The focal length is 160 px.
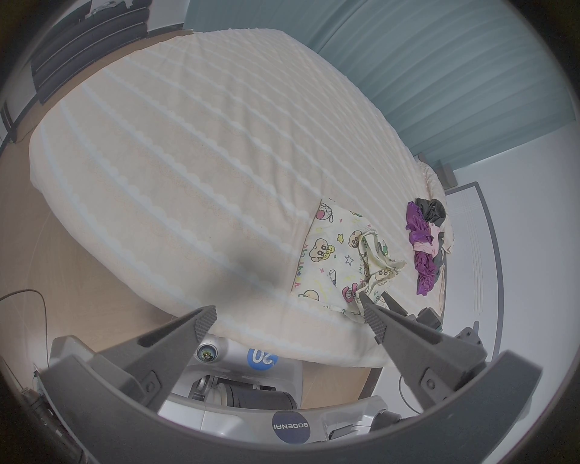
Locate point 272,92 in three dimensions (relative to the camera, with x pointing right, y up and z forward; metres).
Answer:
(-0.049, 0.401, 0.357)

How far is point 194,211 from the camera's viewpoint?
21.5 centimetres

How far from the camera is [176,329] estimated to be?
0.185 ft

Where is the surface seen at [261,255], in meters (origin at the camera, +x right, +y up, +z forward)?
(-0.046, -0.037, 0.254)

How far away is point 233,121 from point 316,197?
9.65 inches

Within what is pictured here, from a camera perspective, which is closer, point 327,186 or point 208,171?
point 208,171

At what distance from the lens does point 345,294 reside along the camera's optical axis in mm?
288

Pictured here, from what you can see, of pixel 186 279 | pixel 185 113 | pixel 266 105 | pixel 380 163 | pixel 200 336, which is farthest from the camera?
pixel 380 163

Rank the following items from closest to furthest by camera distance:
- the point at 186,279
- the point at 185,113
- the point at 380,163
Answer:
the point at 186,279, the point at 185,113, the point at 380,163

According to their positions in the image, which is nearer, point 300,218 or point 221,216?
point 221,216

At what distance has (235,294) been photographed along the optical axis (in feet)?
0.724

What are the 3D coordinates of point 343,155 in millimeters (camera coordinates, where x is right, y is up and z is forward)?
(165, 235, 438)

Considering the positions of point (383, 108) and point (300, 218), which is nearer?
point (300, 218)

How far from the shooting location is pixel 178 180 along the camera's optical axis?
20.9 centimetres

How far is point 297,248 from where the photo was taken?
0.290m

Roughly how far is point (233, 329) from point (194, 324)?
0.575 feet

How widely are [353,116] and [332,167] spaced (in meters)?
0.425

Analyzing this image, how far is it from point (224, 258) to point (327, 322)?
0.237 metres

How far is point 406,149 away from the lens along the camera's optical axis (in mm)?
936

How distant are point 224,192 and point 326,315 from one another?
0.982ft

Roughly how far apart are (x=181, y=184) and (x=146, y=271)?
139 mm

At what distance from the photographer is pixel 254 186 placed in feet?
0.899

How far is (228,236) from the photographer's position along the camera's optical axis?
0.234 metres
